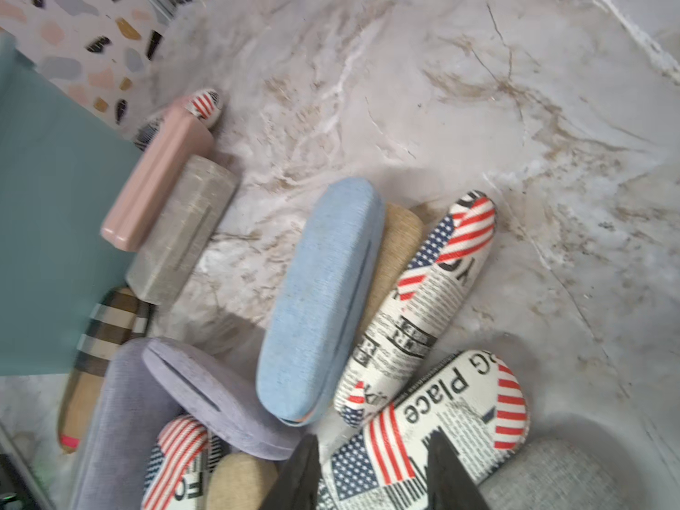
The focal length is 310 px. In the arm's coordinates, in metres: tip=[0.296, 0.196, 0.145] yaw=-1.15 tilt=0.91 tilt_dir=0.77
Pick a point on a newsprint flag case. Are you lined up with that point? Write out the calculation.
Newsprint flag case: at (443, 405)
Where the gripper would land, going straight down: (451, 426)
Error right in the picture ≈ 0.003 m
Error up in the picture ≈ 0.012 m
Picture right, in the arm's axes = (cos(yaw), sin(yaw)) = (cos(-1.15), sin(-1.15)) = (0.408, -0.913)
Picture up, in the arm's axes = (-sin(yaw), cos(yaw)) = (0.913, 0.408)
Move = error right * picture right + error up * picture up = 0.003 * (0.408, -0.913) + 0.012 * (0.913, 0.408) = (0.012, 0.002) m
Goal = tip + move = (0.296, 0.196) + (0.012, 0.002) = (0.308, 0.198) m
Length of the move = sqrt(0.012^2 + 0.002^2) = 0.012 m
Lined up (within 0.02 m)? 0.012 < 0.02, so yes
